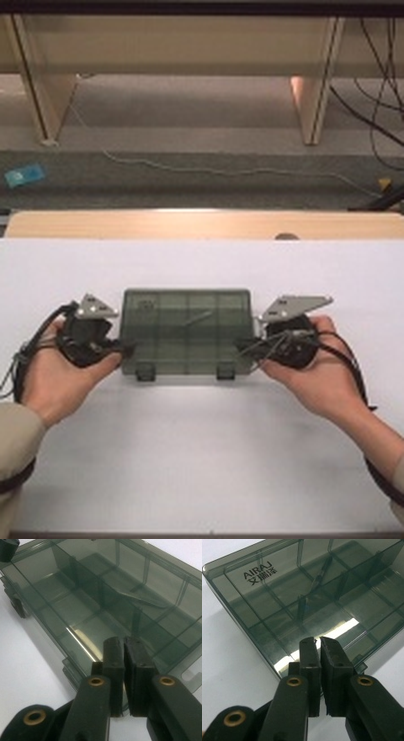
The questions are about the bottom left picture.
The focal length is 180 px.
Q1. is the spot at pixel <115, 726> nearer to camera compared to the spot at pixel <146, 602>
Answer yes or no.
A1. yes

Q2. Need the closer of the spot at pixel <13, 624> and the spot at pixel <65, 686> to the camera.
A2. spot at pixel <65, 686>

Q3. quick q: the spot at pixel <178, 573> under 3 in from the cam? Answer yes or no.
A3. no

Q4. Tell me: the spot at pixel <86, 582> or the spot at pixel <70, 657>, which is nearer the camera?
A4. spot at pixel <70, 657>

